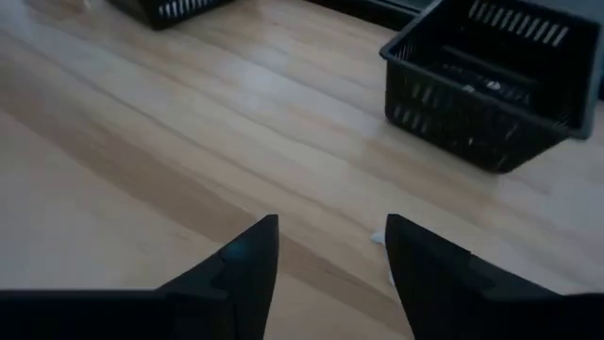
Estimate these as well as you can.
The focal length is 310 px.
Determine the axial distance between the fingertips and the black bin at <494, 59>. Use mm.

194 mm

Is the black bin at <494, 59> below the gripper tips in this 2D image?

no

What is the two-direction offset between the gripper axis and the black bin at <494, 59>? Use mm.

right 158 mm, up 53 mm

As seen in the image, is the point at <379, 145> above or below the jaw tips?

above

